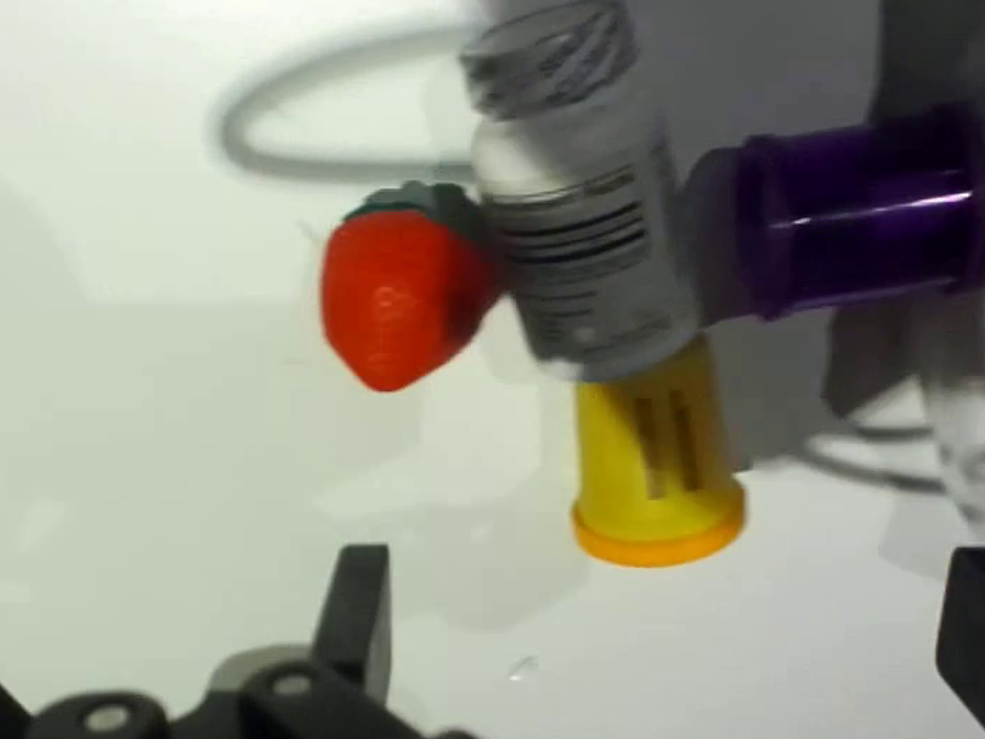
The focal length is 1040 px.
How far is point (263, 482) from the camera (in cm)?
34.1
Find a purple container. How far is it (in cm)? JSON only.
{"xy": [862, 201], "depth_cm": 24.0}
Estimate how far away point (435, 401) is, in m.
0.322
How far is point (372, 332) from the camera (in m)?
0.252
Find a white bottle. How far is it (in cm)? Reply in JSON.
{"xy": [567, 147], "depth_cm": 23.1}
